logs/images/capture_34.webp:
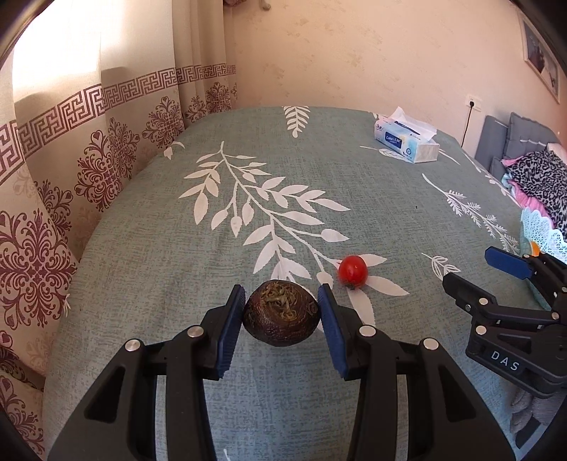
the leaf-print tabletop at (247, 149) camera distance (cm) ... 36.2
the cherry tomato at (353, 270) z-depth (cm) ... 16.6
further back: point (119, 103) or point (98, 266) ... point (119, 103)
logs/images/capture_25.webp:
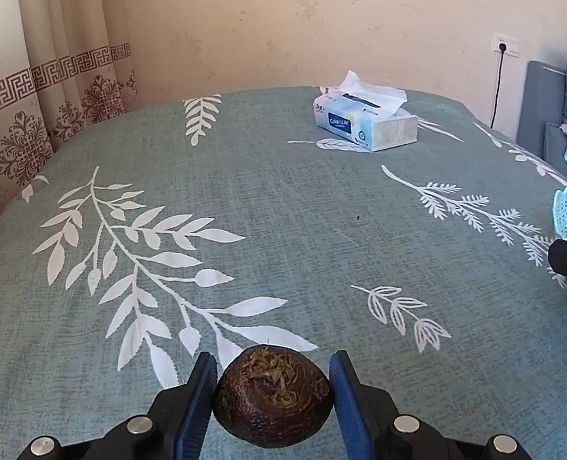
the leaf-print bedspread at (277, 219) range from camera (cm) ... 30.5
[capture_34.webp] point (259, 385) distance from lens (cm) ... 11.9
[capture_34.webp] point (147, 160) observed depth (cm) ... 43.5
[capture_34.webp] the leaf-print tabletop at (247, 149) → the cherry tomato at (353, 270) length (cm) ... 28.9
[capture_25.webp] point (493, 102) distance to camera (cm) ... 128.1
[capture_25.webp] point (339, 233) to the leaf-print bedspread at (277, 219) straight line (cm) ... 5.7
